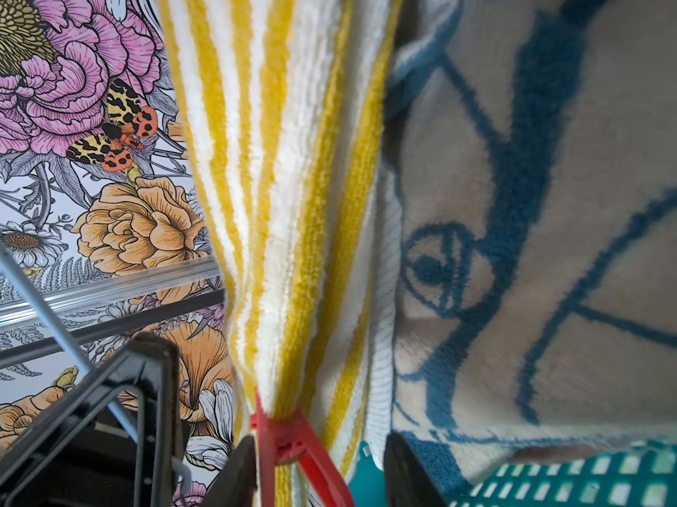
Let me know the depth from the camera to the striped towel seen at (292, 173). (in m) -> 0.076 m
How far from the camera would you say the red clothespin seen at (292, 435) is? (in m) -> 0.092 m
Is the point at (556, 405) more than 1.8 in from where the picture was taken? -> yes
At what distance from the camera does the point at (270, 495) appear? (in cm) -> 8.5 cm
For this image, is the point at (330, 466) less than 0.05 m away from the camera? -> no
